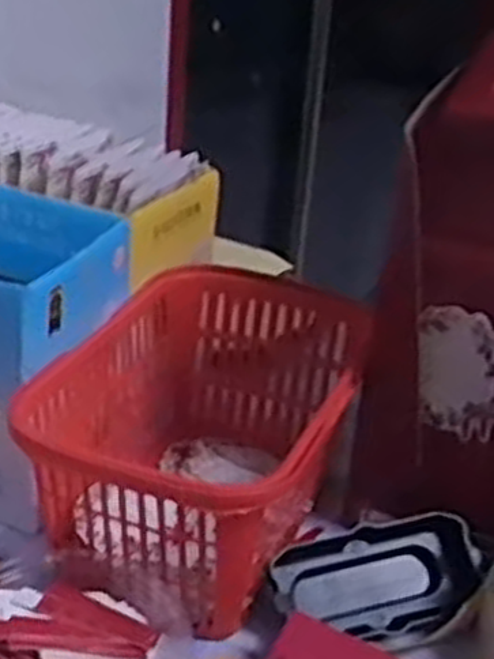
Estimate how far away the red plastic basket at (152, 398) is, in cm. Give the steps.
Edges: (276, 276), (106, 561)
Real size: about 18.8 cm
Apparent size = sqrt((276 - 106)^2 + (561 - 276)^2) = 332 px
Focal length: about 1030 px
Distance = focal length * real size / apparent size = 1030 * 18.8 / 332 = 58.3 cm
